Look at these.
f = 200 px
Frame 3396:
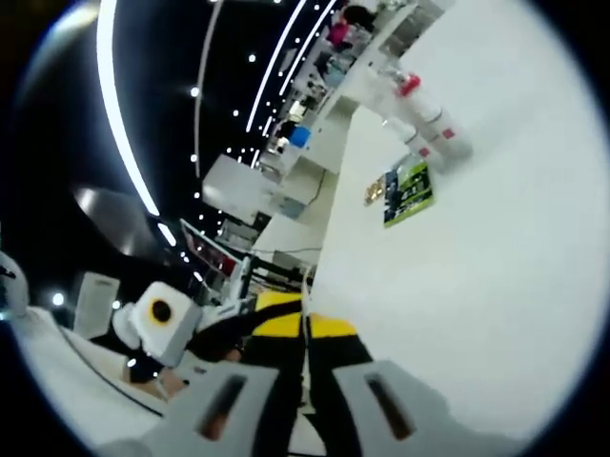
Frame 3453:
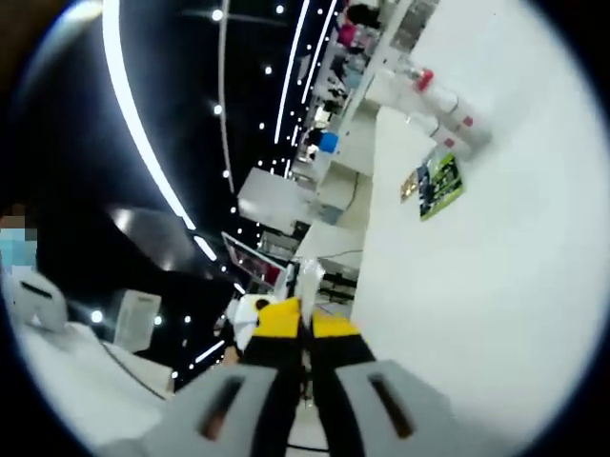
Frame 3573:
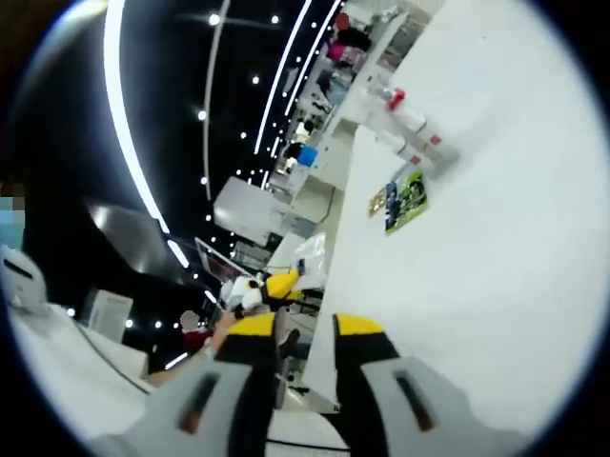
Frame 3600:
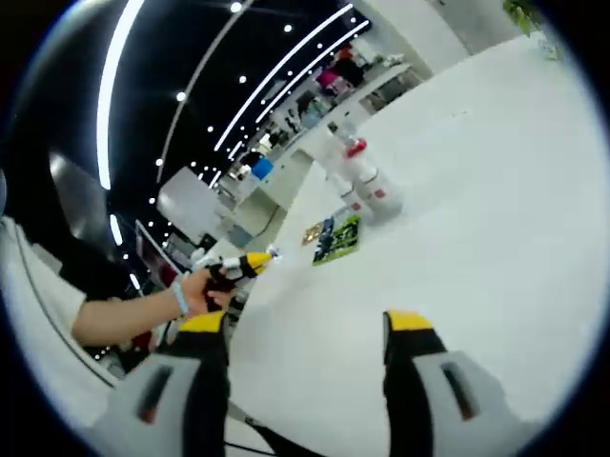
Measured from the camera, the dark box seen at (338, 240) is 15.6 inches away.
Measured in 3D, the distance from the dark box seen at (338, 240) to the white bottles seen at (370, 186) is 5.5 inches.
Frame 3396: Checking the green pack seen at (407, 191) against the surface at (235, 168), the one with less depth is the green pack seen at (407, 191).
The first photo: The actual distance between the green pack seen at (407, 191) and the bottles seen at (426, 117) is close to 5.8 inches.
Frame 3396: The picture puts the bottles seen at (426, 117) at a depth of 7.6 inches.
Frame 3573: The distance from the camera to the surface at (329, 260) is 85.2 inches.
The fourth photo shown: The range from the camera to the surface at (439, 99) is 17.4 inches.
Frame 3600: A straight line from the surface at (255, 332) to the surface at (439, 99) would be 33.5 inches long.
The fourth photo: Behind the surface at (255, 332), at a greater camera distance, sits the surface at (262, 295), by 3.9 inches.
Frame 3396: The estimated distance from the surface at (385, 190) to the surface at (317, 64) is 196.5 inches.
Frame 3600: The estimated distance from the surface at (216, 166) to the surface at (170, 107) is 111.1 inches.
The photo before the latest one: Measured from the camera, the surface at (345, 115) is 11.1 inches away.
